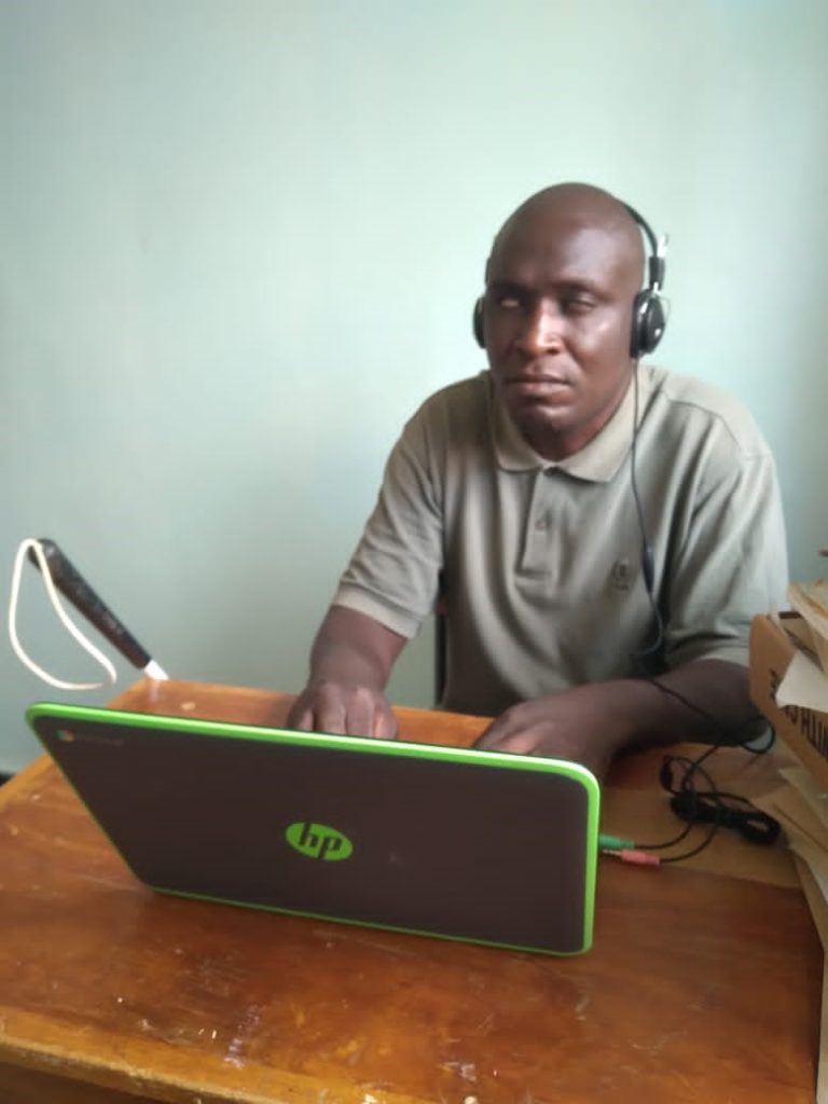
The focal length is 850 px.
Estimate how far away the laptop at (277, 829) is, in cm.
52.1
